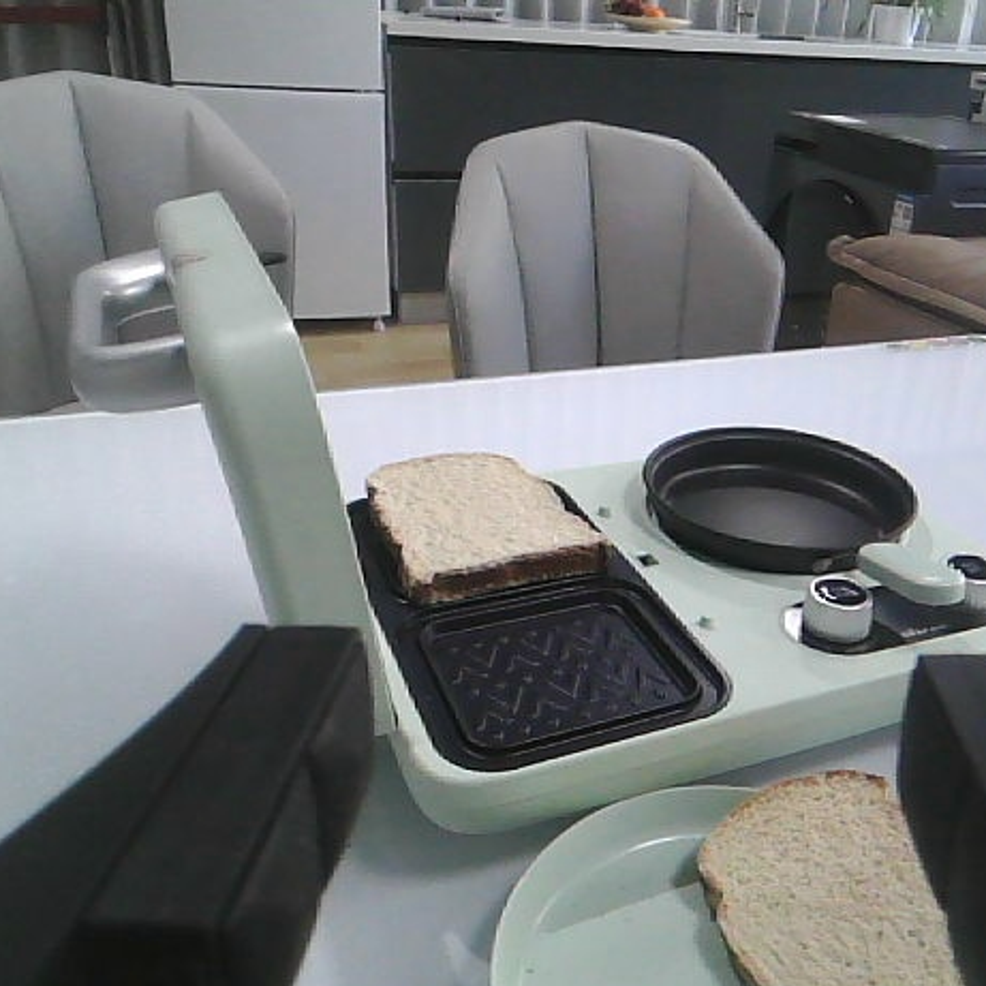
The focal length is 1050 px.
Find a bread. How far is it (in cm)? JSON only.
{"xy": [467, 522], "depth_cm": 57.1}
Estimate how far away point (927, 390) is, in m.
1.034
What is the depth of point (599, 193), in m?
1.495
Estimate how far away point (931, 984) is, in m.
0.383
